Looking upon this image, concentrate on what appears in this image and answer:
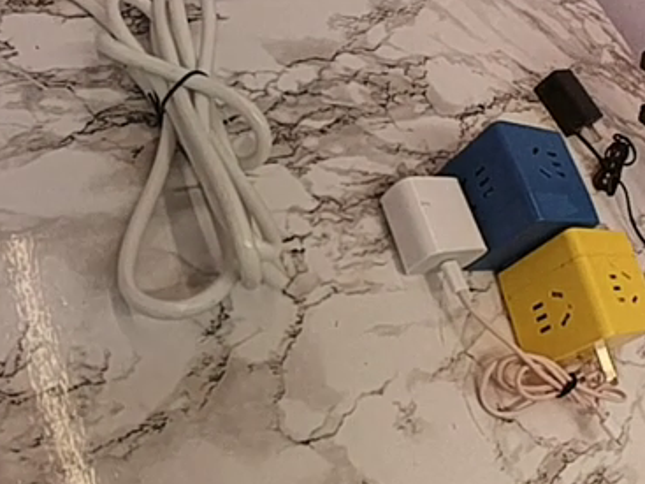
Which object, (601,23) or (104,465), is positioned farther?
(601,23)

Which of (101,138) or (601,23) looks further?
(601,23)

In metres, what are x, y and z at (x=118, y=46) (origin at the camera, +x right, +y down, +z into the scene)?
(-0.088, -0.084, 0.237)

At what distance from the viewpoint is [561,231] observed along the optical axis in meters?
0.286

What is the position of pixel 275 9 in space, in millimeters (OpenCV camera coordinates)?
(-29, -142, 345)

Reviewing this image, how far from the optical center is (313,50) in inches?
13.48

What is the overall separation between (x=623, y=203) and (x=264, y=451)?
0.366 m

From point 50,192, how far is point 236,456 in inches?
5.06

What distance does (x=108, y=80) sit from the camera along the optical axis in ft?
0.866

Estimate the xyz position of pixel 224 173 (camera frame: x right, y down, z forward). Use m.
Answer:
(-0.036, -0.025, 0.217)

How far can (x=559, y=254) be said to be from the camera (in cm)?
28.3

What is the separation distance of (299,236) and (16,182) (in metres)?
0.128

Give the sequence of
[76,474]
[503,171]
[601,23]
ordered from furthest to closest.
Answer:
[601,23] → [503,171] → [76,474]

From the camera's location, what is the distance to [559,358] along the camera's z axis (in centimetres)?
28.3

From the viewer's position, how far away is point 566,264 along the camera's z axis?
0.914 ft

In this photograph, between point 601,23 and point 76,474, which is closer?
point 76,474

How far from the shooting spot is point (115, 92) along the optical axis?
262 mm

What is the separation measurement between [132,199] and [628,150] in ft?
1.305

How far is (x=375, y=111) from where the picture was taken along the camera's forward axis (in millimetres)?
340

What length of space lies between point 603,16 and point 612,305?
0.541 metres

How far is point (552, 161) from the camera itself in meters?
0.298

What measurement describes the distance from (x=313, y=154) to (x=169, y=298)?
0.114 m

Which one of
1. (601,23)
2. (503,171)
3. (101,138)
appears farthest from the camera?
(601,23)
